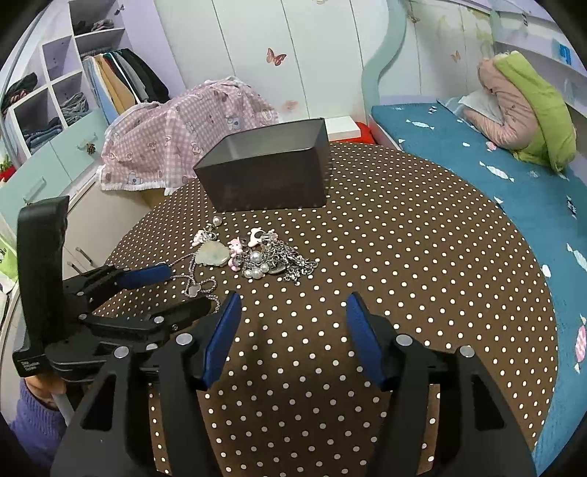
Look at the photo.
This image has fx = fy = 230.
[request] Who is nearer to the camera, the point at (442, 120) or the point at (295, 84)?
[reply] the point at (442, 120)
[request] Depth-wise, which is further back, the point at (241, 374) or the point at (199, 59)?
[reply] the point at (199, 59)
[request] For this image, determine the depth of the point at (352, 122).
[reply] 1.206 meters
[request] How far is the point at (229, 334) from me, looking through this camera?
[reply] 0.096 meters
[request] Checking: how far is the point at (280, 319) from the point at (295, 84)?
[reply] 1.450 meters
[request] If I'm looking through this camera, how far away is the point at (280, 319)?
[reply] 0.162 meters
